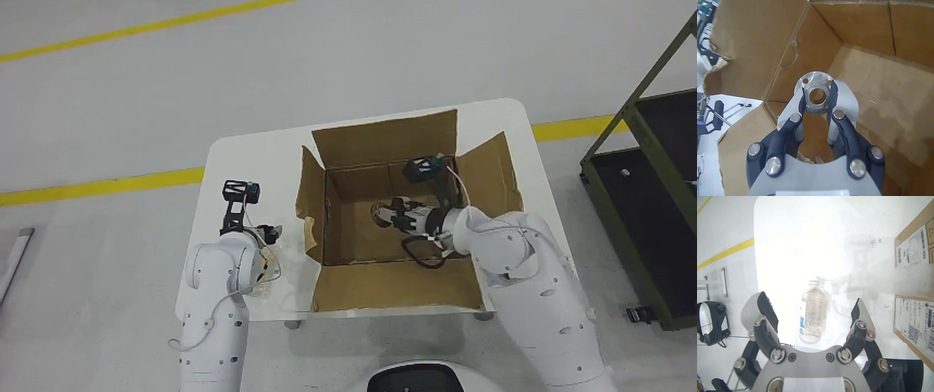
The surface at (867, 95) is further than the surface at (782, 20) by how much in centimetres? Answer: Approximately 6.4 centimeters.
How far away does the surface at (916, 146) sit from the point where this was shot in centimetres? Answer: Approximately 19.4 centimeters.
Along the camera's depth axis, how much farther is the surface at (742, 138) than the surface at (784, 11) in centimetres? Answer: Approximately 2.8 centimeters.
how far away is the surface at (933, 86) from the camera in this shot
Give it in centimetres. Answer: Approximately 18.1 centimeters.
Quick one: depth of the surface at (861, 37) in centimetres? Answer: Approximately 22.2 centimeters.
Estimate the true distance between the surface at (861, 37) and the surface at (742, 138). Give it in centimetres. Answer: Approximately 31.0 centimeters.
